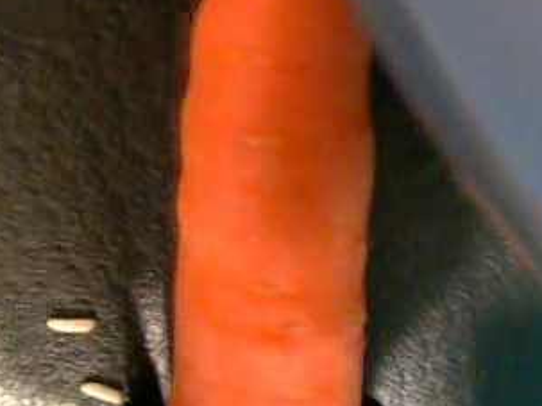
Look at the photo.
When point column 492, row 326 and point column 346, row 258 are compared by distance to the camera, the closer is point column 346, row 258.
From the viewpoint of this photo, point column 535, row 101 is 8.0 centimeters away.
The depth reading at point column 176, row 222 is 8.0 centimeters.
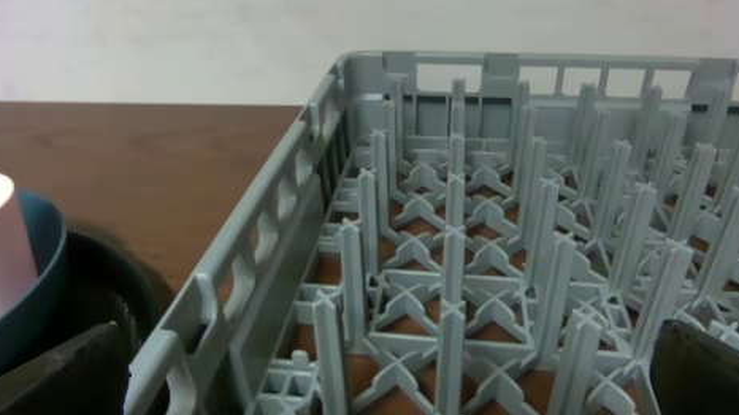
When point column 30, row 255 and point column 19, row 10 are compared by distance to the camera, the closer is point column 30, row 255.
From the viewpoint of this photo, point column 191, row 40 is 59.3 centimeters away.
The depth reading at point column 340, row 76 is 42.2 centimeters.
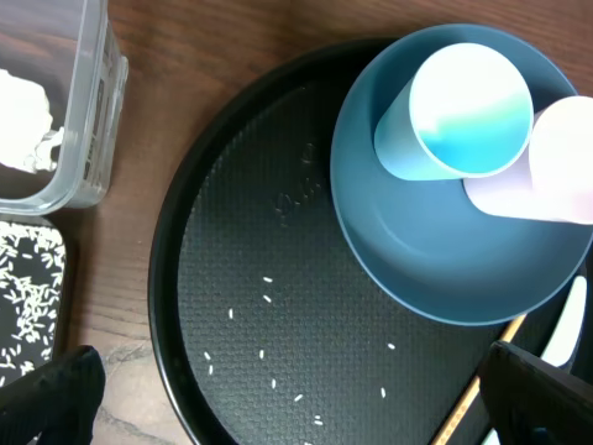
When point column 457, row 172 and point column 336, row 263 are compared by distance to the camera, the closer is point column 457, row 172.
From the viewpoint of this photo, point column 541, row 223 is 29.9 centimeters away.
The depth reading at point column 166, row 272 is 26.4 centimeters.
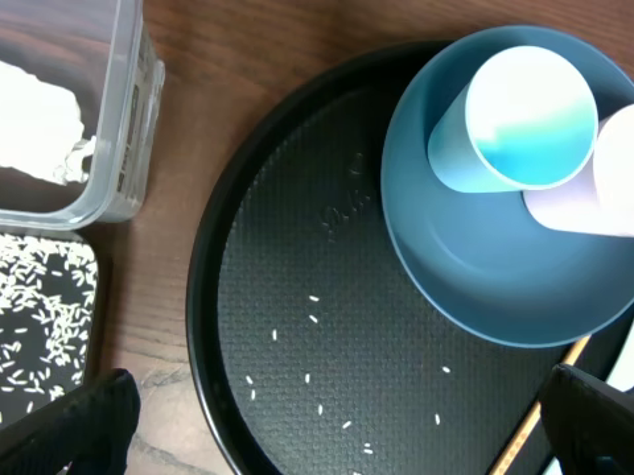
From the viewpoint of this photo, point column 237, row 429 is 27.0 centimeters away.
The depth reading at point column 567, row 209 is 25.1 centimeters.
